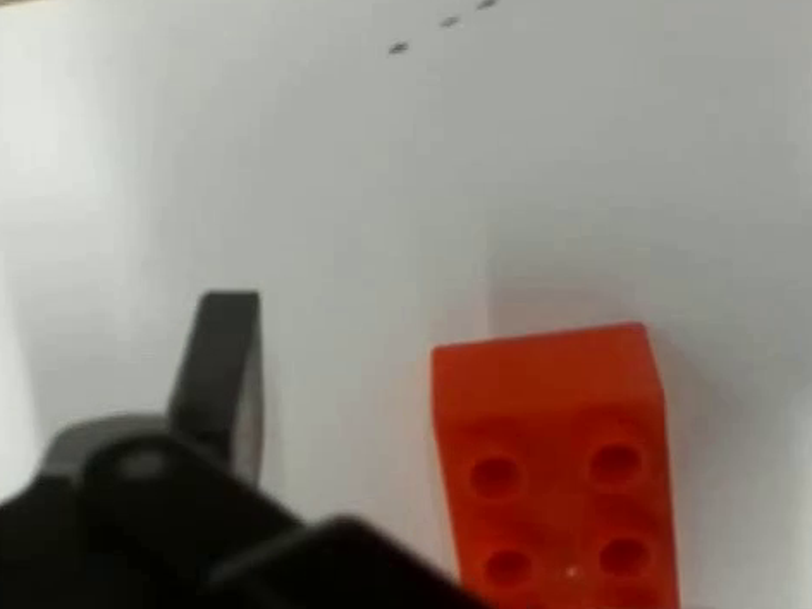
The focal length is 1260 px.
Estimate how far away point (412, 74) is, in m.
0.173
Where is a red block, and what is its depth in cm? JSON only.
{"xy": [558, 473], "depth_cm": 17.8}
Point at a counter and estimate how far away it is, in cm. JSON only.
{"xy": [293, 162], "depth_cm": 17.9}
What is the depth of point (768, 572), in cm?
20.6
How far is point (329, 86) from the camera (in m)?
0.174
